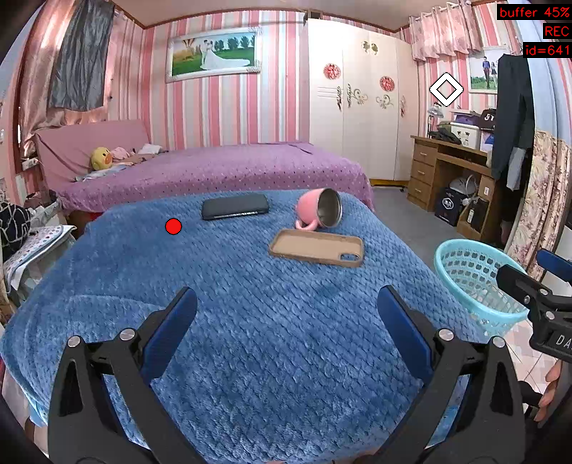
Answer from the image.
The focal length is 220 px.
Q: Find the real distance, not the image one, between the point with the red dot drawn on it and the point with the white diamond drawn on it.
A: 305.7 centimetres
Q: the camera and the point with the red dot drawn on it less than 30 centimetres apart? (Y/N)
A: N
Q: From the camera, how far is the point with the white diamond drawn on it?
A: 174.1 centimetres
